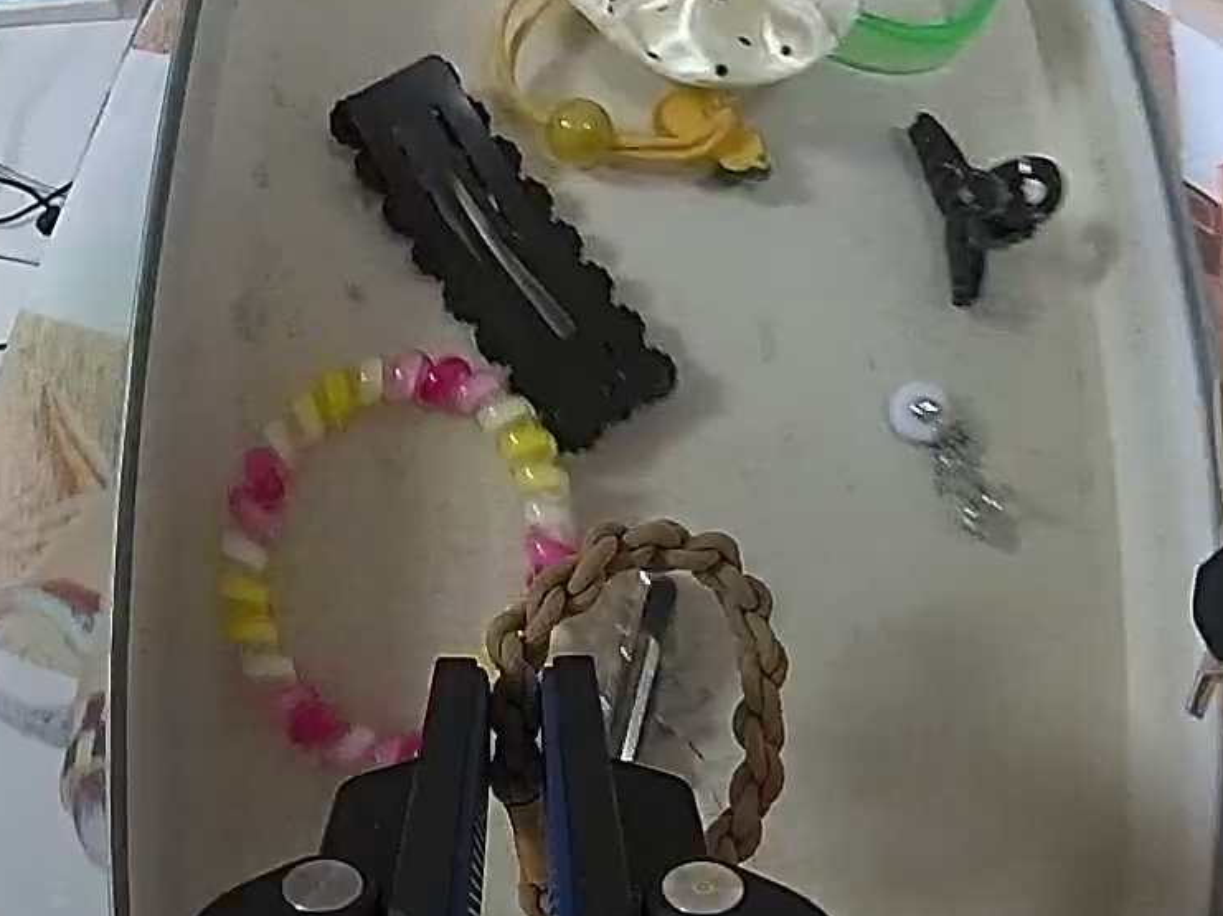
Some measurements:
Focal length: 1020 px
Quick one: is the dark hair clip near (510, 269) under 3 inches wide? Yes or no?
yes

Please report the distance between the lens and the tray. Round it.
7 inches

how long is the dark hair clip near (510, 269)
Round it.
3 inches

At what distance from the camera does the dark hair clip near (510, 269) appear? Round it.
7 inches

